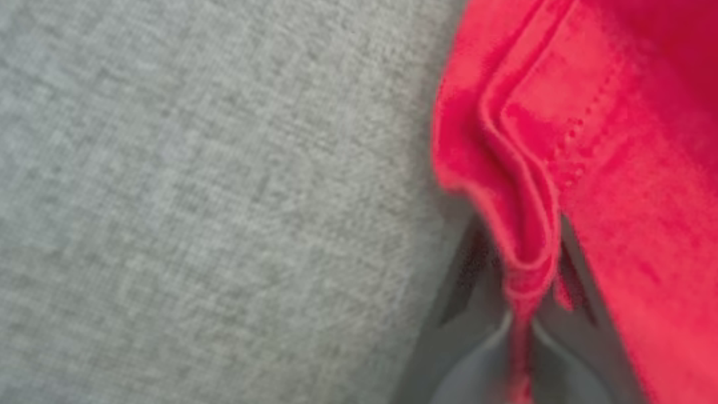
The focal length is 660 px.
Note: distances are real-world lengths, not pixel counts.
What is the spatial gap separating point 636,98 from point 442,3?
0.037 m

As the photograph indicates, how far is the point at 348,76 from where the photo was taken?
9.6 cm

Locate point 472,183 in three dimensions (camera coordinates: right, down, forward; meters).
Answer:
(0.016, -0.003, 0.092)

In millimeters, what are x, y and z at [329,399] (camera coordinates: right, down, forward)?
(-3, 26, 87)

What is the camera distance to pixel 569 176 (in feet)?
0.329

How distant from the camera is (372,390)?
88mm

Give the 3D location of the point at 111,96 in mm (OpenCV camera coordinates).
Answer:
(-30, -13, 88)

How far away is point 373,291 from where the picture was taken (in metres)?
0.091

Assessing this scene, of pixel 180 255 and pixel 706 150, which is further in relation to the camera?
pixel 706 150

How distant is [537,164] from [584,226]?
0.015 meters

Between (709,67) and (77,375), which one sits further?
(709,67)

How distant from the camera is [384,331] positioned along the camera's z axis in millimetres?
90

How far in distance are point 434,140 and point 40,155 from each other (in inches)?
1.92

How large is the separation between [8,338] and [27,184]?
17mm

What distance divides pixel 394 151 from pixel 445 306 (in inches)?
0.99

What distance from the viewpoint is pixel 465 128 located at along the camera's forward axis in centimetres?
9.6

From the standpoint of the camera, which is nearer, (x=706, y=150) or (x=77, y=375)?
(x=77, y=375)

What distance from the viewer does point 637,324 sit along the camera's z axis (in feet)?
0.325

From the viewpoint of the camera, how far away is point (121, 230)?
8.5 cm

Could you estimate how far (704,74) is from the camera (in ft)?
0.341
